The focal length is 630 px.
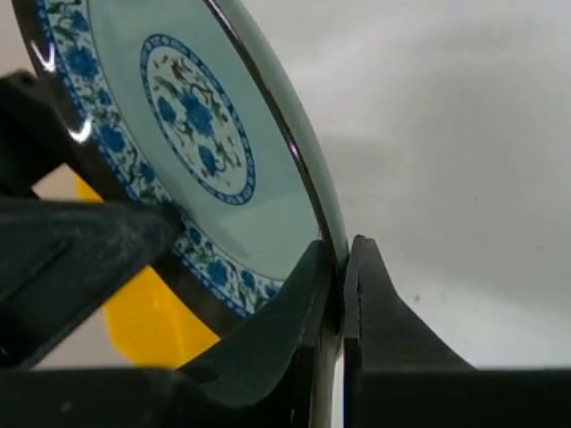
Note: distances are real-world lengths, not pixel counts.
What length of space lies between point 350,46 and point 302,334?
1.056 feet

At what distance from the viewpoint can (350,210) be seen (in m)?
0.429

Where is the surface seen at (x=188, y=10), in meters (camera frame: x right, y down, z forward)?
(-0.024, -0.050, 0.157)

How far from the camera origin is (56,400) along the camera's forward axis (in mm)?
35

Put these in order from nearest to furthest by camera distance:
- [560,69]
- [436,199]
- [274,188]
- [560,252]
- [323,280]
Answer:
[323,280] → [274,188] → [560,69] → [560,252] → [436,199]

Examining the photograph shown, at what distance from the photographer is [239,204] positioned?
0.192 m

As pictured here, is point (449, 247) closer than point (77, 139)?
No

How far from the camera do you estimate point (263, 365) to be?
0.079m

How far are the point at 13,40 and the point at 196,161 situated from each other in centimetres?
67.1

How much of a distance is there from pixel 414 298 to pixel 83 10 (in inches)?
10.62

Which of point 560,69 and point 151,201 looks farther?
point 560,69

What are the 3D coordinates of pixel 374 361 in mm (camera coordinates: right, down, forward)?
(11, 18, 78)

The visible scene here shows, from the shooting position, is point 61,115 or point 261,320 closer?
point 261,320

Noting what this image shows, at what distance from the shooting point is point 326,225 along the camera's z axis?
0.131m

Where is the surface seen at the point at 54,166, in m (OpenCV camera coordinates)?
(-0.106, -0.023, 0.306)

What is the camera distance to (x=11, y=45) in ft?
2.539

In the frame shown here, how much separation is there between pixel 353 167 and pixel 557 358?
17.5cm

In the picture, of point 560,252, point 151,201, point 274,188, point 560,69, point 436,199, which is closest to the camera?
point 274,188

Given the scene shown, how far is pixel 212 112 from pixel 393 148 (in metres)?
0.217

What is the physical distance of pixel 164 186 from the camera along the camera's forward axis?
0.738 feet

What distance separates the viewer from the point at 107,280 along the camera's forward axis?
0.220 metres

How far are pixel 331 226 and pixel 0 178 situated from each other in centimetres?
19.3

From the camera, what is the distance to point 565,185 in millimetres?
278
